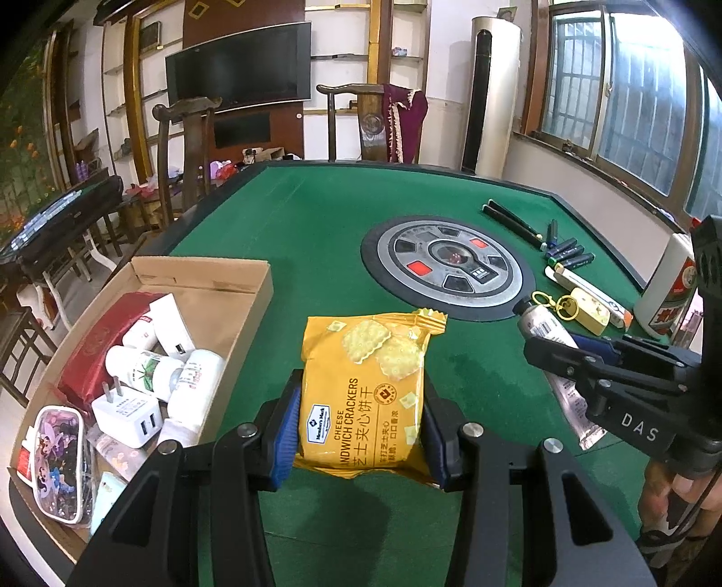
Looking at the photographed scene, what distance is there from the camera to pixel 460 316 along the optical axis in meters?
0.257

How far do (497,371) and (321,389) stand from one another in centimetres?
17.3

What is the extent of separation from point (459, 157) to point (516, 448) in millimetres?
2540

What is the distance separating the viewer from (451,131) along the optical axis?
1.925 m

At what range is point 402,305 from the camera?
268 mm

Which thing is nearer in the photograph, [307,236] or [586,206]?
[307,236]

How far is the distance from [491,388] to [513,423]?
0.036 metres

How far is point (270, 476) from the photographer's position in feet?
0.205

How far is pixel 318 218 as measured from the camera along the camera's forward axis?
404mm

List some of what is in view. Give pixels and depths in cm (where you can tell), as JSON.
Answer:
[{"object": "white bottle", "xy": [672, 288]}, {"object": "white charger", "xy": [128, 415]}, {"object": "green felt table", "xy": [315, 225], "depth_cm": 38.5}, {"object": "cardboard box", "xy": [216, 288], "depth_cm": 26.9}, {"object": "yellow cheese cracker packet", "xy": [365, 388], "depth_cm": 9.9}, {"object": "cartoon case", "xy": [58, 465]}]

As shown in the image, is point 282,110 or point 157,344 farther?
point 282,110

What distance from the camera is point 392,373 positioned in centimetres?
10.1

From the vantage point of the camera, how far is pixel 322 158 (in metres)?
2.091

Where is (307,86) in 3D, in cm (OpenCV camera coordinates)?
(-38.7, -160.5, 156.2)

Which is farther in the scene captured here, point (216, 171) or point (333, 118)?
point (216, 171)

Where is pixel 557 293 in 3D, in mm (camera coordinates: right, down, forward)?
(253, -14, 292)

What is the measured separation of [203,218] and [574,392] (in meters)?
0.538

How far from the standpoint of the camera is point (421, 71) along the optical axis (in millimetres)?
1513
